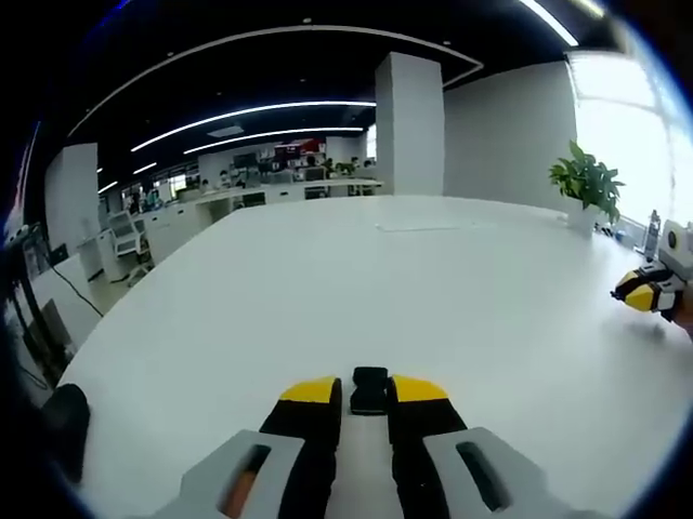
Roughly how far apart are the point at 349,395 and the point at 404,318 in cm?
8.7

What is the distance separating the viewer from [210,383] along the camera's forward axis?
11.9cm

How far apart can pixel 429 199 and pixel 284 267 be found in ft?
2.563

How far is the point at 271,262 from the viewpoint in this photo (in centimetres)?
30.8

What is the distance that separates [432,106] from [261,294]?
3083 millimetres

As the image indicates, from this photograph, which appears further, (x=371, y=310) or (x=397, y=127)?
(x=397, y=127)

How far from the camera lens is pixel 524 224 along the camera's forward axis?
22.45 inches

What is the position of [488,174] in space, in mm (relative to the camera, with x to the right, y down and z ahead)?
(1773, -1314, 2494)

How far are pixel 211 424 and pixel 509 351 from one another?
0.683ft

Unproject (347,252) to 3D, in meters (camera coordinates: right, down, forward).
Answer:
(-0.013, -0.029, 0.332)

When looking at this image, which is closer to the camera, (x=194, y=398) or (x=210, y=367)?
(x=194, y=398)

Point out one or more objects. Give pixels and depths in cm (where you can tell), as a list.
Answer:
- white pillar (410,124): 230.9 cm
- white table (434,292): 22.5 cm
- potted green plant (587,184)
- buckle (369,389): 12.1 cm

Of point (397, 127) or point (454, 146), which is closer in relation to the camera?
point (397, 127)

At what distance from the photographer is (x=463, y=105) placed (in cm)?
250.2

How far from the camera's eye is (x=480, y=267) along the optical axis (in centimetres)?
27.7

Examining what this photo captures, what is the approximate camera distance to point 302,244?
373 millimetres

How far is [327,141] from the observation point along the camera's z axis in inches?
191.24

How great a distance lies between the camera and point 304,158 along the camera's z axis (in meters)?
4.368
